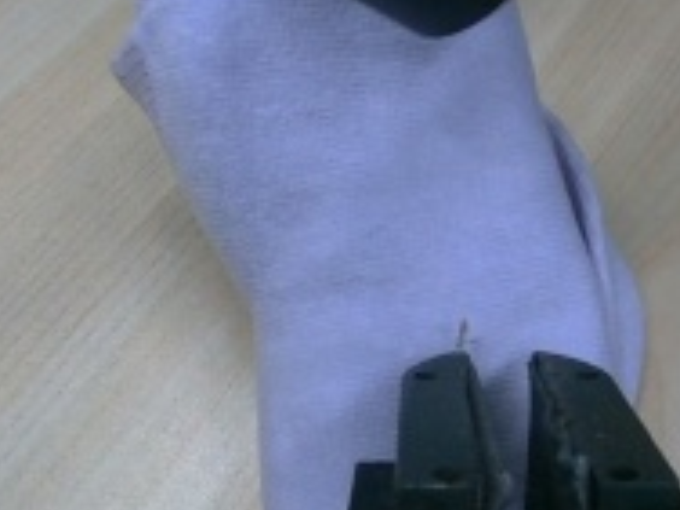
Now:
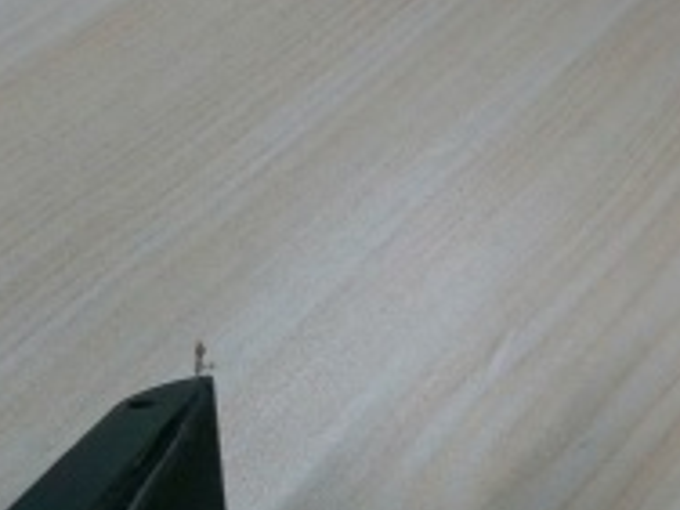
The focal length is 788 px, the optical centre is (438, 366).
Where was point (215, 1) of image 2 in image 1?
out of view
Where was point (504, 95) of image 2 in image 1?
[199, 465]
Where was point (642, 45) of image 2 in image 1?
hidden
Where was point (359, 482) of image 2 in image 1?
out of view
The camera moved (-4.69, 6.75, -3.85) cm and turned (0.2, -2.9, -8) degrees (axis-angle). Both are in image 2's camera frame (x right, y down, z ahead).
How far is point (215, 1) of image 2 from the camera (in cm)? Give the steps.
Same point in image 1: out of view, so can't triangulate
Estimated depth ≈ 16.7 cm
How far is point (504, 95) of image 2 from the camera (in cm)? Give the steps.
Same point in image 1: (199, 465)
Lens distortion: small
Corrected for the turn = (199, 465) rotated by (-0.2, 2.9, 8) degrees = (230, 435)
Parallax in y = 435 - 95 = 340 px
Pixels from centre = 435 - 366 = 69 px
Depth = (focal length · move down - pixels from centre · move ahead) / parallax = (788 · 6.75 - 69 · (-3.85)) / 340 = (5319 - (-265.65)) / 340 = 5584.65 / 340 = 16.4 cm
